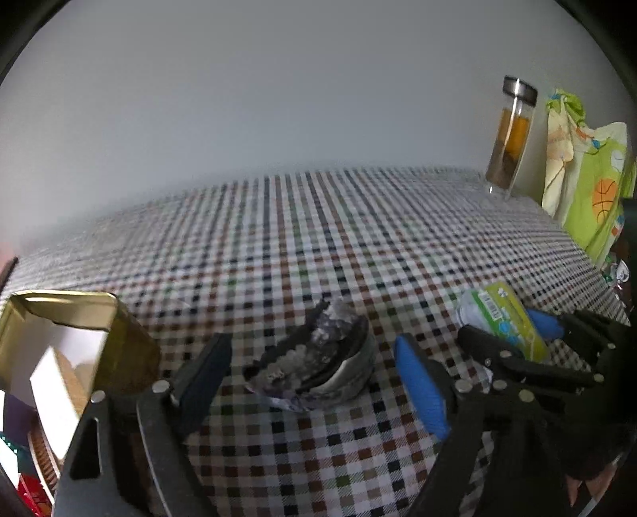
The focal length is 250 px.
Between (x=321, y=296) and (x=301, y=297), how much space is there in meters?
0.014

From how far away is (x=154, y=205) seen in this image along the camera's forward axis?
271 mm

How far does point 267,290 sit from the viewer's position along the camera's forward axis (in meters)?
0.173

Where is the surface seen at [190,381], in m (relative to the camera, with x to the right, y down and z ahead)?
(-0.042, 0.039, 0.071)

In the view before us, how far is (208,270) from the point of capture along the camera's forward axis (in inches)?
7.33

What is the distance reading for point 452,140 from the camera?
1.069 feet

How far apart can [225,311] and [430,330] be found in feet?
0.463

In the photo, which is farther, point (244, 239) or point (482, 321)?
point (244, 239)

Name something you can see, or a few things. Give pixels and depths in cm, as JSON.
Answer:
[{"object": "open gold tin", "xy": [120, 338], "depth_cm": 9.3}]

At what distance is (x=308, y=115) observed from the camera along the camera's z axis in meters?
0.270

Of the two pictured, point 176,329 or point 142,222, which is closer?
point 176,329

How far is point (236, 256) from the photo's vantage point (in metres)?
0.198

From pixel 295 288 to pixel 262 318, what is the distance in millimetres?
33

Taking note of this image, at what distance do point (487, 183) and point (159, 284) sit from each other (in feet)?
1.654

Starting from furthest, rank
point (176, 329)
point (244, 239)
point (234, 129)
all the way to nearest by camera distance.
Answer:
1. point (234, 129)
2. point (244, 239)
3. point (176, 329)

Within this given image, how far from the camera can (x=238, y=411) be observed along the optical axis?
0.112m

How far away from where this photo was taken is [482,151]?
34.7 centimetres

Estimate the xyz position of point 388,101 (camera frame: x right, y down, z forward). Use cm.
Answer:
(10.8, -24.0, 26.9)
